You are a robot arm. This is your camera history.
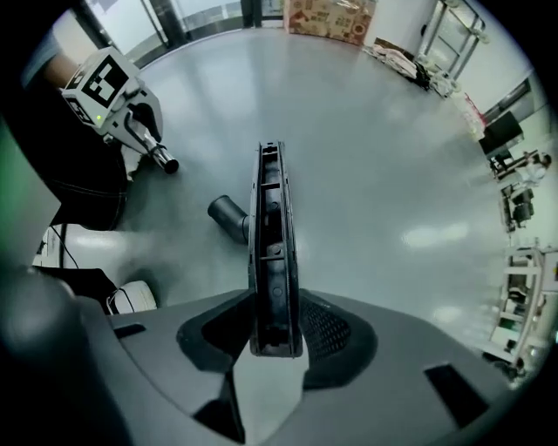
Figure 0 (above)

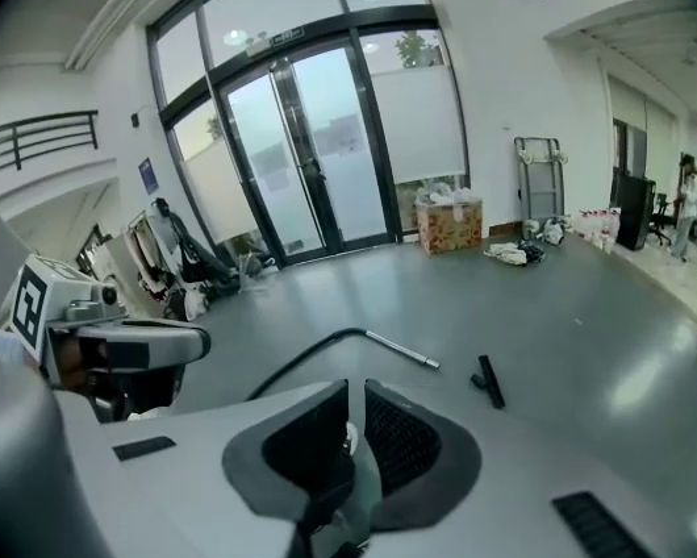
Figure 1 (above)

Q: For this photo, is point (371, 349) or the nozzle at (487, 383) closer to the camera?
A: nozzle at (487, 383)
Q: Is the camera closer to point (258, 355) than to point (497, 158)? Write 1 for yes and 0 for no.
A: 1
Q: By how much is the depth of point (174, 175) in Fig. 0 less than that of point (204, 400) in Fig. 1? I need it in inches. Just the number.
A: 32.7
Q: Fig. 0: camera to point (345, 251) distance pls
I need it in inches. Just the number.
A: 8.5
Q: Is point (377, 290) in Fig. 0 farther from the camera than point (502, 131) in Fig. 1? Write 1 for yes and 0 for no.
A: 0
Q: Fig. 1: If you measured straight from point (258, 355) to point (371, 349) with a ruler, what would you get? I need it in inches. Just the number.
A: 33.0
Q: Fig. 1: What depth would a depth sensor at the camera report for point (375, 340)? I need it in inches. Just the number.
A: 47.9
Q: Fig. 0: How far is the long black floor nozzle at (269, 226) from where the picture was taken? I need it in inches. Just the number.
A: 4.9
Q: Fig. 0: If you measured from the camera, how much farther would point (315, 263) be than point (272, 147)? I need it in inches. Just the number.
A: 2.8
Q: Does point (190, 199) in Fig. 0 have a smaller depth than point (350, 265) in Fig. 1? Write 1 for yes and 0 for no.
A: 1
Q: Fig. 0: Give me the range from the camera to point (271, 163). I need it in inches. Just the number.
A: 5.6
